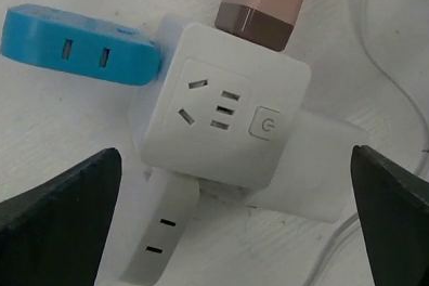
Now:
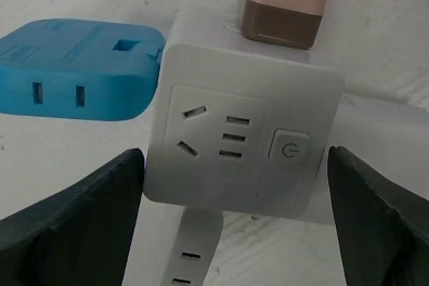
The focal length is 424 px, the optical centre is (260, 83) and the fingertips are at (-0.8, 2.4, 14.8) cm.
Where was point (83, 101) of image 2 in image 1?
[105, 62]
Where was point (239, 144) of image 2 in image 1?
[228, 116]
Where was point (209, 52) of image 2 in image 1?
[219, 35]
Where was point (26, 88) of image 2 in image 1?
[58, 43]
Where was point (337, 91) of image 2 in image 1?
[307, 80]
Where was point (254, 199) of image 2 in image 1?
[232, 168]
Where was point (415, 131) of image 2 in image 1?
[351, 132]
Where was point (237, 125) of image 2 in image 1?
[229, 99]
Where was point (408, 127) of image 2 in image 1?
[346, 127]
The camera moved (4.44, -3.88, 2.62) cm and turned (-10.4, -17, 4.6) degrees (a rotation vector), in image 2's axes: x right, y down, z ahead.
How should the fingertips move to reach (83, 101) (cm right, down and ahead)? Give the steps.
In image 1: (105, 62)
Lens distortion: small
Corrected for the turn = (105, 62) rotated by (10.4, 17, -4.6) degrees = (231, -6)
Shift in x = 231 - 83 = 148 px
Pixels from centre = 231 - 260 = -29 px
Depth = (focal length · move right - pixels from centre · move ahead) / shift = (424 · 4.44 - (-29) · 2.62) / 148 = (1882.56 - (-75.98)) / 148 = 1958.54 / 148 = 13.2 cm
Right of the camera = (x - centre x) · depth / focal length = (83 - 260) · 13.2 / 424 = -5.5 cm
Down from the camera = (y - centre y) · depth / focal length = (101 - 83) · 13.2 / 424 = 0.6 cm
From the fingertips = (right, down, depth) - fingertips = (-5.5, 0.6, 13.2) - (-0.8, 2.4, 14.8) = (-4.7, -1.8, -1.6) cm
Between the fingers? no
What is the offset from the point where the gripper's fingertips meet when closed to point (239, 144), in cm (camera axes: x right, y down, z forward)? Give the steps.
In image 1: (228, 116)
Lens distortion: small
Corrected for the turn = (228, 116) rotated by (10.4, 17, -4.6) degrees = (355, 36)
Shift in x = 355 - 239 = 116 px
Pixels from centre = 355 - 260 = 95 px
Depth = (focal length · move right - pixels from centre · move ahead) / shift = (424 · 4.44 - 95 · 2.62) / 116 = (1882.56 - 248.9) / 116 = 1633.66 / 116 = 14.1 cm
Right of the camera = (x - centre x) · depth / focal length = (239 - 260) · 14.1 / 424 = -0.7 cm
Down from the camera = (y - centre y) · depth / focal length = (144 - 83) · 14.1 / 424 = 2.0 cm
From the fingertips = (right, down, depth) - fingertips = (-0.7, 2.0, 14.1) - (-0.8, 2.4, 14.8) = (0.1, -0.4, -0.7) cm
Between the fingers? yes
